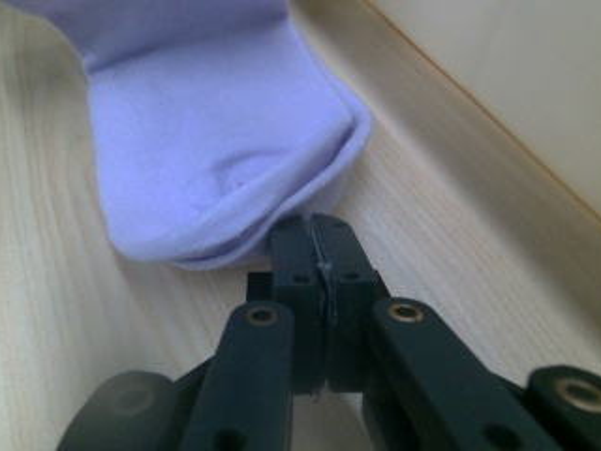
Prompt: I want to know how far the point at <192, 301> is from the camera.
1) 11.4 centimetres 2) 6.8 centimetres
Response: 1)

Prompt: Of the point at <27, 153> and the point at <307, 431>, which has the smaller depth?
1) the point at <307, 431> 2) the point at <27, 153>
Response: 1)

Prompt: Depth of the point at <92, 292> from the viewer?
1) 2.9 centimetres 2) 5.8 centimetres 3) 11.5 centimetres
Response: 3)

Prompt: Roughly how far is the point at <27, 153> from the point at <192, 301> in the actual scene?
1) 8.6 centimetres 2) 12.1 centimetres
Response: 1)

Prompt: The point at <389, 72> — depth?
1) 15.3 centimetres 2) 10.1 centimetres
Response: 1)

Prompt: Camera distance of the point at <436, 151>?
1) 6.3 centimetres 2) 13.5 centimetres
Response: 2)

